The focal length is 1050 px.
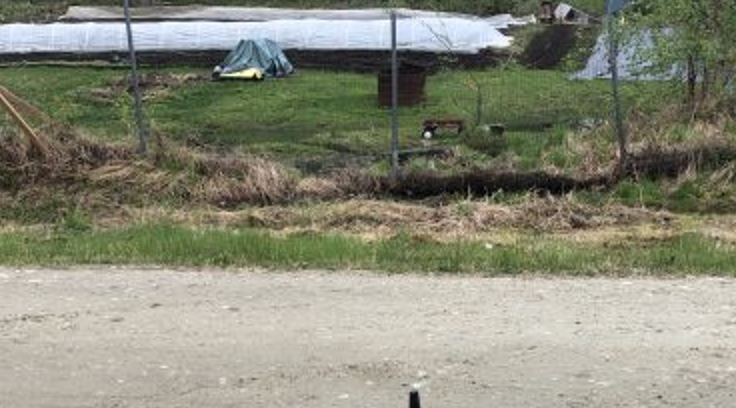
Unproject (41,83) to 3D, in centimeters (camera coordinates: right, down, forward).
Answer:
(-713, -263, 2372)

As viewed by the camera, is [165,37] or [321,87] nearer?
[321,87]

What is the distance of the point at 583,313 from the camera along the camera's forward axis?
6.03 meters

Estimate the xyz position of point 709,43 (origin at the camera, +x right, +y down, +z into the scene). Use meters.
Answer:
(3.78, -1.79, 11.57)

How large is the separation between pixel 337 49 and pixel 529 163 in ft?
51.8

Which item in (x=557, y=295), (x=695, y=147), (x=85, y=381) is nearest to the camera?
(x=85, y=381)

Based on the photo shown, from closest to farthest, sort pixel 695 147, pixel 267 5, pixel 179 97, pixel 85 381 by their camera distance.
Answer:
pixel 85 381
pixel 695 147
pixel 179 97
pixel 267 5

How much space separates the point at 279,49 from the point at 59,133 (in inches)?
598

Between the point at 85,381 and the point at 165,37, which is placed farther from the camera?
the point at 165,37

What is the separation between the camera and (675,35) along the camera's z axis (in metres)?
11.9

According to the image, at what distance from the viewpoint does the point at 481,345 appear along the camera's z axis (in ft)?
18.1

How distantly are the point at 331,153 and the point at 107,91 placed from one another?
28.5 ft

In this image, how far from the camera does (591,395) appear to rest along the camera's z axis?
4749mm

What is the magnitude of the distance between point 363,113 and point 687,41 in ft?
25.9

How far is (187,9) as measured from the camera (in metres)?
35.9

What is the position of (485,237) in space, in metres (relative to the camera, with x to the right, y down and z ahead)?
(0.92, 0.26, 8.21)

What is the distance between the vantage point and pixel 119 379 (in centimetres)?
521

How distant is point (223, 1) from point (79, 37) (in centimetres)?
1289

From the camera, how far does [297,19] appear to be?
99.4 feet

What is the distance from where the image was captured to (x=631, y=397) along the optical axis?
15.4 ft

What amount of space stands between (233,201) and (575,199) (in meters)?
3.17

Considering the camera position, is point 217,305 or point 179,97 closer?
point 217,305

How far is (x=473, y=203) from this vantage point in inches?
362
